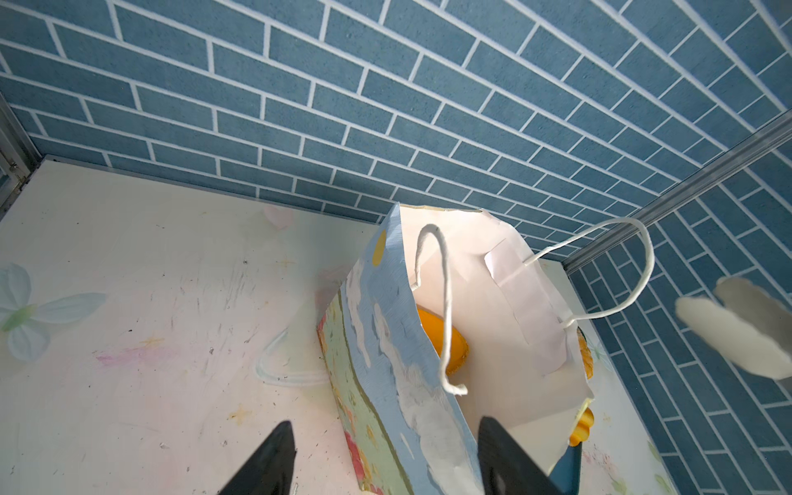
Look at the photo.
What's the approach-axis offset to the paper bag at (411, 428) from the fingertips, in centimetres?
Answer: 7.0 cm
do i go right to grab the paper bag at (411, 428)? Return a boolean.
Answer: true
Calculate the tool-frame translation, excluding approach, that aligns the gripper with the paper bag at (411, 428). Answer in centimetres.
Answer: 2.0 cm to the right, 9.8 cm down
